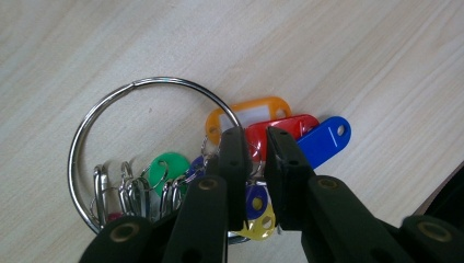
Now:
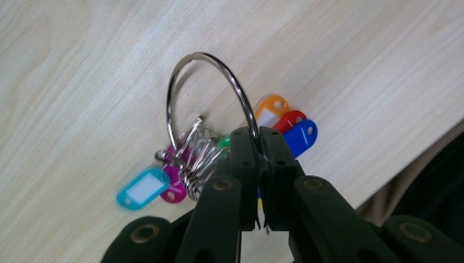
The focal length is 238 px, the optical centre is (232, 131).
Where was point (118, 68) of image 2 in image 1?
[57, 72]
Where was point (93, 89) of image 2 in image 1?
[18, 98]
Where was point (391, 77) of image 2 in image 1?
[396, 96]
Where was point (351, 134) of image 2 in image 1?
[356, 164]
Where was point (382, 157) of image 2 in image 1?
[393, 193]
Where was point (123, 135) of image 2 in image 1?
[57, 163]
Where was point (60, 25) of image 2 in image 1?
out of view
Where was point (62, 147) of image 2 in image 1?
out of view
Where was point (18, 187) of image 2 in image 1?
out of view
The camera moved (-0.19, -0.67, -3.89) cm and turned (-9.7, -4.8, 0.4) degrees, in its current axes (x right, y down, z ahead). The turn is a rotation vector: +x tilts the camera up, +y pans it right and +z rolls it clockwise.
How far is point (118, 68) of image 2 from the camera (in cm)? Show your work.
Same point in image 1: (57, 72)
Lens distortion: small
With the camera's turn undone = (57, 72) rotated by (9.7, 4.8, -0.4) degrees = (77, 33)
Parallax in x = 77 - 118 = -41 px
Pixels from centre = 77 - 232 = -155 px
Depth = (focal length * move right - pixels from centre * move ahead) / parallax = (238 * (-0.19) - (-155) * (-3.89)) / (-41) = (-45.22 - 602.95) / (-41) = -648.17 / (-41) = 15.8 cm
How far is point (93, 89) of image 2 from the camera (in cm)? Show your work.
Same point in image 1: (18, 98)
Lens distortion: small
With the camera's turn undone = (18, 98) rotated by (9.7, 4.8, -0.4) degrees = (44, 61)
Parallax in x = 44 - 93 = -49 px
Pixels from centre = 44 - 232 = -188 px
Depth = (focal length * move right - pixels from centre * move ahead) / parallax = (238 * (-0.19) - (-188) * (-3.89)) / (-49) = (-45.22 - 731.32) / (-49) = -776.54 / (-49) = 15.8 cm
